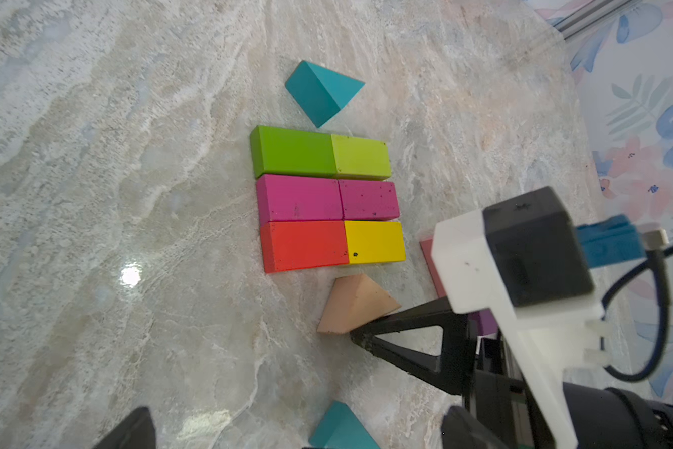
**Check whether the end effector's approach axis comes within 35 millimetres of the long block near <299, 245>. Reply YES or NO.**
YES

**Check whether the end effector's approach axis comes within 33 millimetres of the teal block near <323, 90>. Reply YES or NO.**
NO

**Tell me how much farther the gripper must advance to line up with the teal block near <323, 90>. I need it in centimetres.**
19.3 centimetres

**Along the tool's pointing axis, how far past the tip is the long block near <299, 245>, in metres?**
0.127 metres

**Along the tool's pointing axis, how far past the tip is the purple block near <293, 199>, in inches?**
5.6 inches

